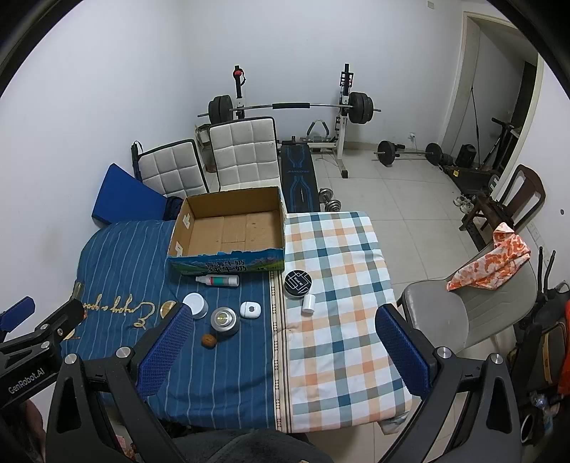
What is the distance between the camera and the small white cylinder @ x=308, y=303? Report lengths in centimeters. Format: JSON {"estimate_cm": 55.3}
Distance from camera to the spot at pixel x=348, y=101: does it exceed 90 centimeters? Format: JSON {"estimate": true}
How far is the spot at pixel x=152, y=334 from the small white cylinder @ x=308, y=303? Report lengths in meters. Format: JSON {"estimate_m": 0.504}
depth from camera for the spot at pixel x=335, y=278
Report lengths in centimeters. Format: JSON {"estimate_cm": 61.5}
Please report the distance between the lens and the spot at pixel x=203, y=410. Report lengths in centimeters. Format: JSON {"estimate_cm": 39.5}
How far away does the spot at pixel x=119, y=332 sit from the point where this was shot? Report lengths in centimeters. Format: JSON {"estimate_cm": 50.7}
